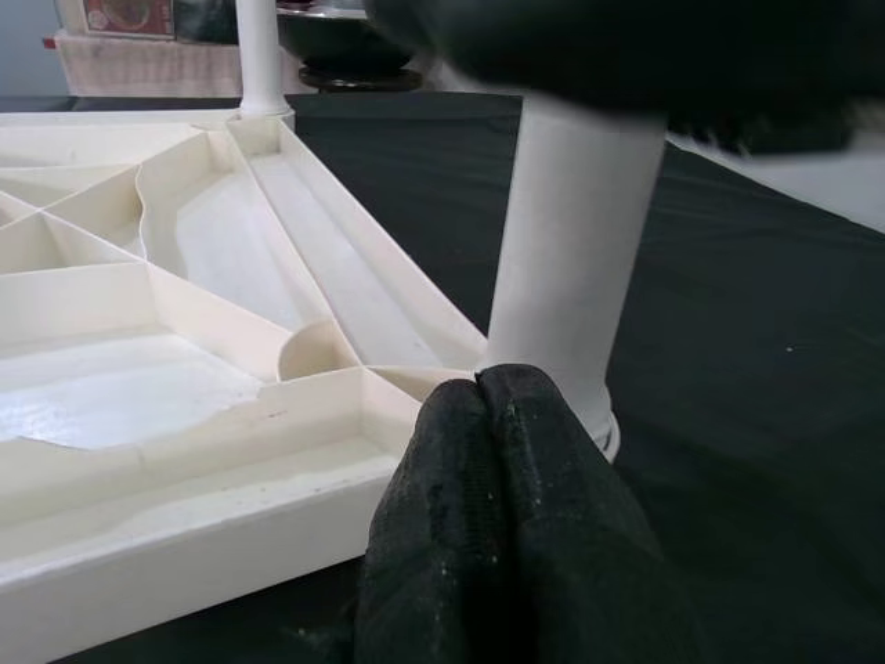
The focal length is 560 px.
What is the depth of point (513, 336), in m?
0.173
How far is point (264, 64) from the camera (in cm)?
46.8
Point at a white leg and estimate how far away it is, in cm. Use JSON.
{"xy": [585, 172], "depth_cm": 14.3}
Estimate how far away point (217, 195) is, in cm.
37.6
